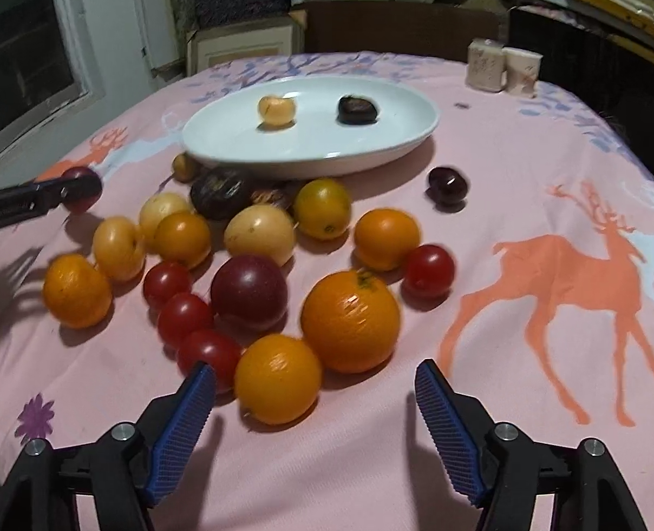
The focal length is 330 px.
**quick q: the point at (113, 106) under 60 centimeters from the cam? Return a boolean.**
false

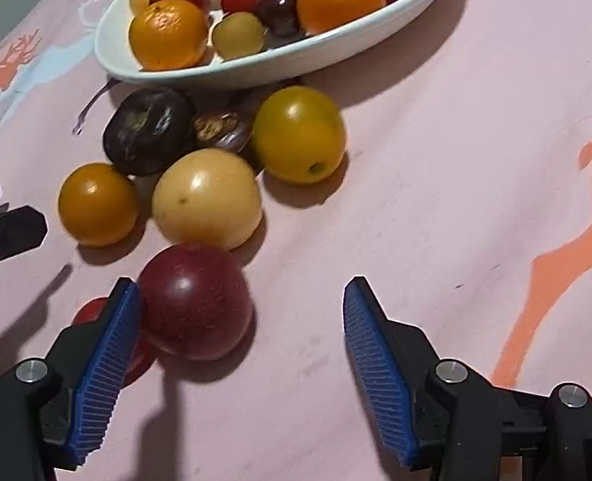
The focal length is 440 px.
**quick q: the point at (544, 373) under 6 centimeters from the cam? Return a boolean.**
false

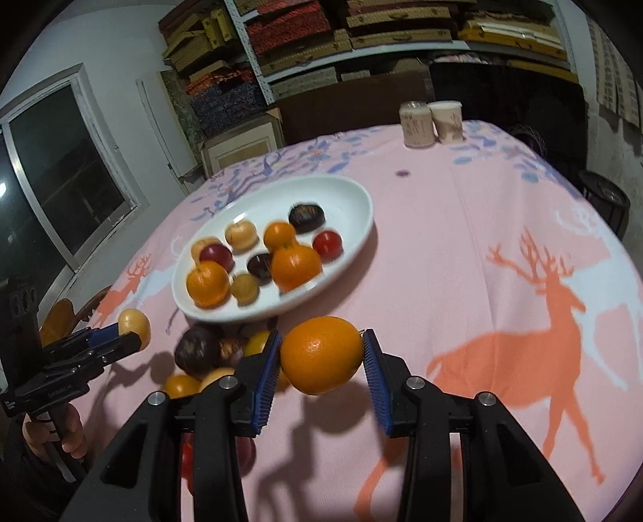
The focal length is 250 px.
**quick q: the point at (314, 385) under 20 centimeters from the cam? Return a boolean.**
true

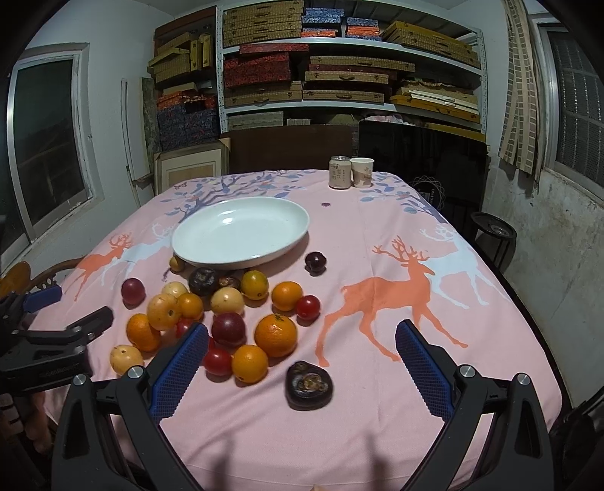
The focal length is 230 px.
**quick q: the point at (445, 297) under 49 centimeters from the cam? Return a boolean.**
true

